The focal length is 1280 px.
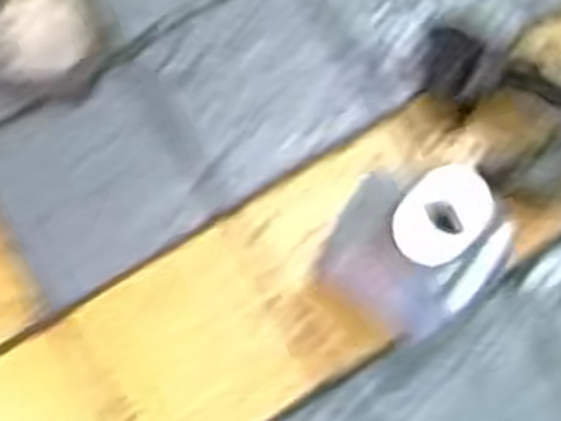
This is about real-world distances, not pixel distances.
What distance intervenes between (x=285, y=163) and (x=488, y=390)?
23.5 centimetres

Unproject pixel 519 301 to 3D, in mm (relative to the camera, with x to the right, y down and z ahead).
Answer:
(185, 71, 999)

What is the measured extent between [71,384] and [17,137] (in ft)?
0.64

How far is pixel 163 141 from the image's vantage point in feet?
3.32

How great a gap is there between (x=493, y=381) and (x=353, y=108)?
0.785 ft

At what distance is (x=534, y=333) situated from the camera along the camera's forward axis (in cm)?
99.6

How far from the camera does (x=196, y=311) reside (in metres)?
0.98

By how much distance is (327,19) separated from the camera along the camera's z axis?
3.453 feet

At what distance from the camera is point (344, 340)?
0.97 m

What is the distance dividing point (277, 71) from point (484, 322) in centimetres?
25.9

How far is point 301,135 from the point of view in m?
1.02

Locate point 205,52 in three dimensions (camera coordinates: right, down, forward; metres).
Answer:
(-0.061, -0.128, 1.041)

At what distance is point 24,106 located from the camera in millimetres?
992

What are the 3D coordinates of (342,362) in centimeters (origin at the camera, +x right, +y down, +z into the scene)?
(4.6, 11.4, 96.4)

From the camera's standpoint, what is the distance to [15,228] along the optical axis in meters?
0.97

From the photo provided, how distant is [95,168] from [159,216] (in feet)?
0.21

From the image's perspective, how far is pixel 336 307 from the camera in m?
0.98
